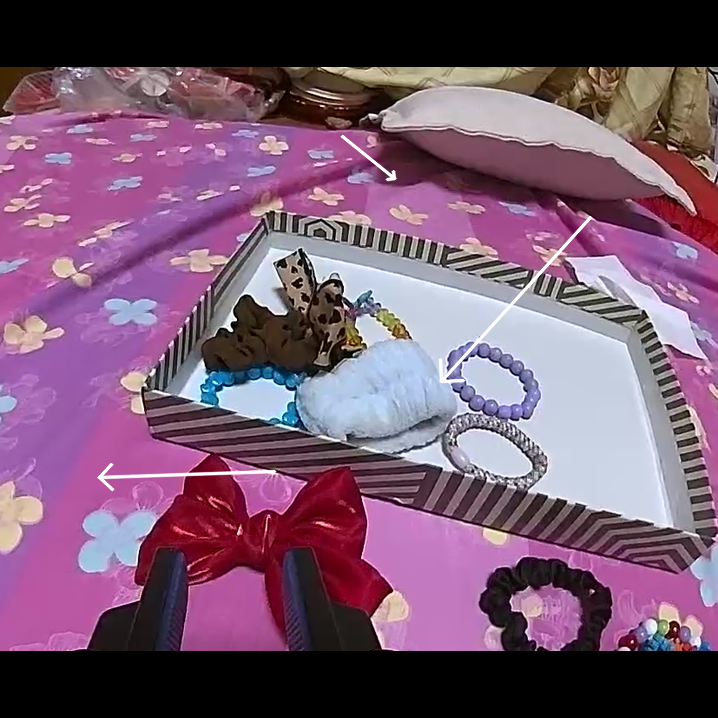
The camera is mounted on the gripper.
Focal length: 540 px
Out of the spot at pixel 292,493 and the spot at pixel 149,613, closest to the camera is the spot at pixel 149,613.
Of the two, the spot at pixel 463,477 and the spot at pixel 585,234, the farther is the spot at pixel 585,234.
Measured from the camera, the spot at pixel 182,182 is 55 cm away.
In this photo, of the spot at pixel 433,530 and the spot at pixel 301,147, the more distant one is the spot at pixel 301,147.
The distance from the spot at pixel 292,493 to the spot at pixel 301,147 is 54 cm.
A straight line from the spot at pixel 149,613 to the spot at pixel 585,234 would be 61 cm long.
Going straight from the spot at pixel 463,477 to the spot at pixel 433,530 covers 4 cm.
